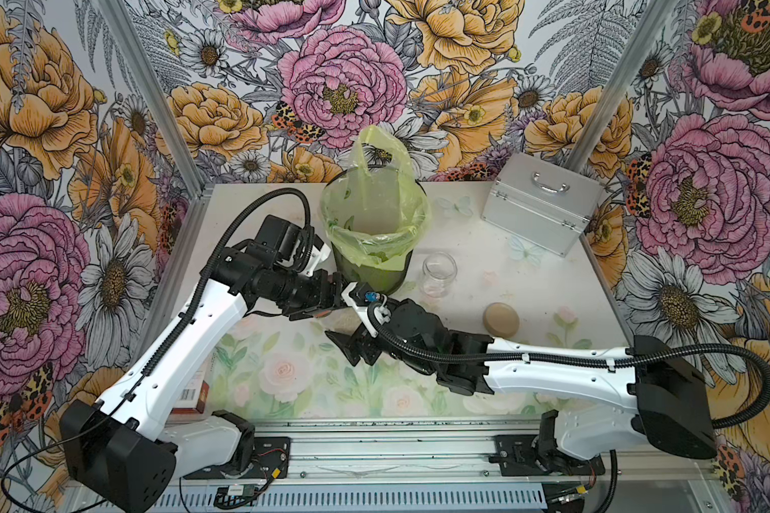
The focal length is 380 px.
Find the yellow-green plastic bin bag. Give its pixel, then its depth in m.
(376, 210), 0.987 m
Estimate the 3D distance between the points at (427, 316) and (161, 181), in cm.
87.2
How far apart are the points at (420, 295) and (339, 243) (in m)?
0.316
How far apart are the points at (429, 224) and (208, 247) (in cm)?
64.7
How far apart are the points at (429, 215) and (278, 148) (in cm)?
57.9
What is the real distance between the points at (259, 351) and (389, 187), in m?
0.488
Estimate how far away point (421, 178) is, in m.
1.272
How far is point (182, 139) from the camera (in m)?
1.130
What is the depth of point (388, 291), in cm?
97.4
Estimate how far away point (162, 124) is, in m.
1.057
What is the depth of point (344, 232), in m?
0.772
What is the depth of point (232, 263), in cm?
52.5
